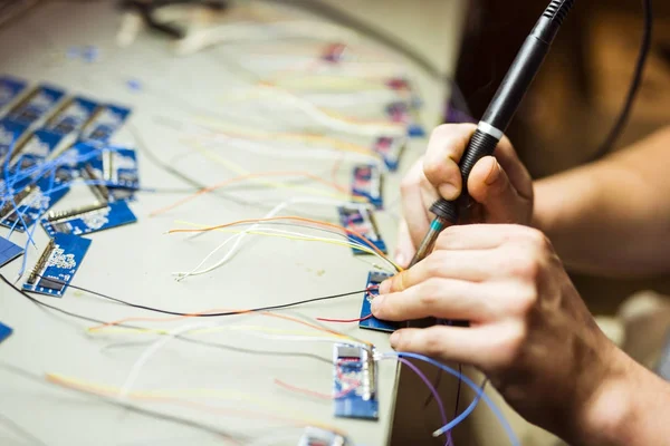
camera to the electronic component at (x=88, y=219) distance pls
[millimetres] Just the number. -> 458
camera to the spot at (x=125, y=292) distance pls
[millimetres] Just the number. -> 420
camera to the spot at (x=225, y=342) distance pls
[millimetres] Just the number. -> 401
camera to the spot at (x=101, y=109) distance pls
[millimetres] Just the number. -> 548
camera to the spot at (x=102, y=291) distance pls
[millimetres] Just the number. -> 419
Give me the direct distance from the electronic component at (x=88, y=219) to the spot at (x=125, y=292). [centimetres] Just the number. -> 6.3
